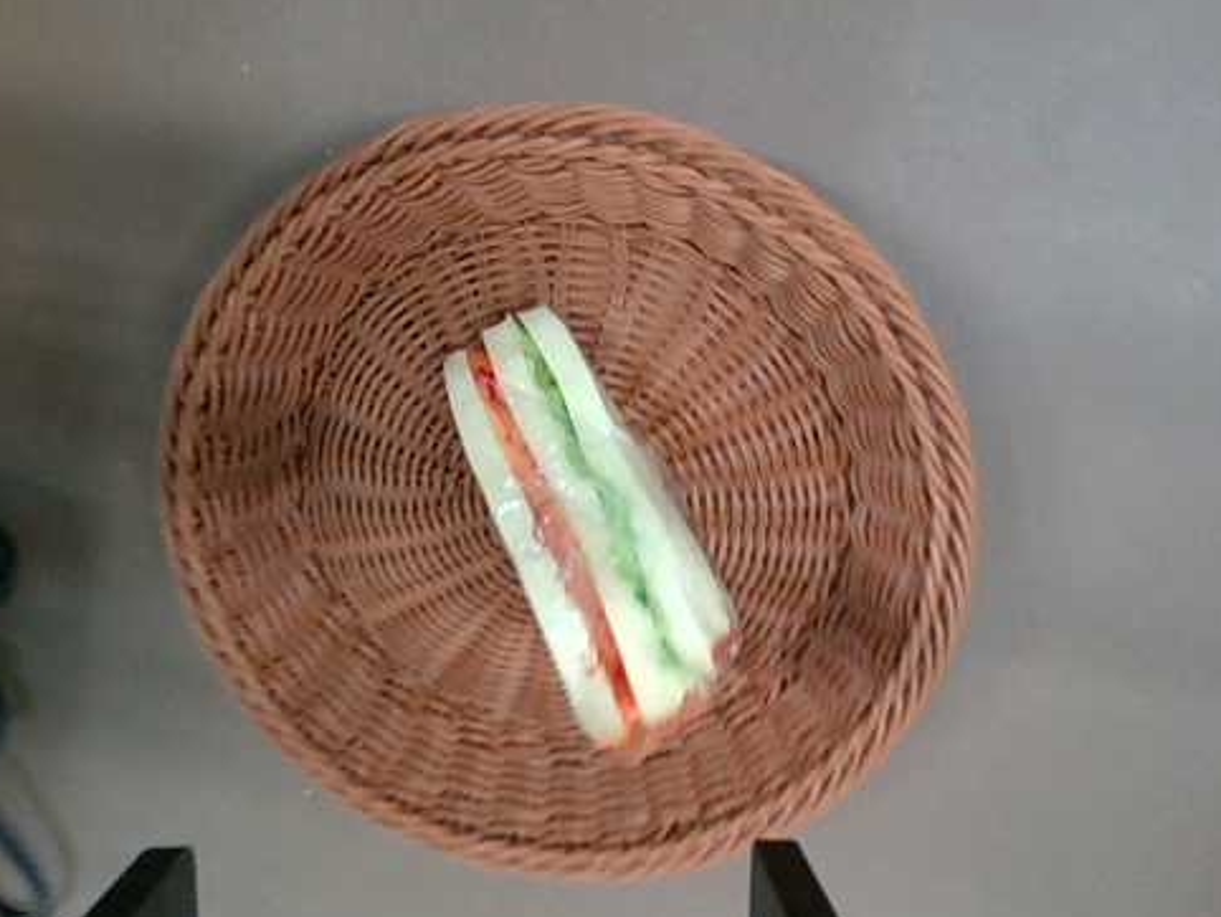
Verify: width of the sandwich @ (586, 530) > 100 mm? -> no
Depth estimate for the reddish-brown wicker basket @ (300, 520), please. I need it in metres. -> 0.401 m
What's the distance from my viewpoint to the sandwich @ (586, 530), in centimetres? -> 30.4 cm
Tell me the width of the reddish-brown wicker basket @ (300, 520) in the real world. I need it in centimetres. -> 28.6 cm
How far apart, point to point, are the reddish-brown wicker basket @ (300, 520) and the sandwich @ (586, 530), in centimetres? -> 15.4 cm
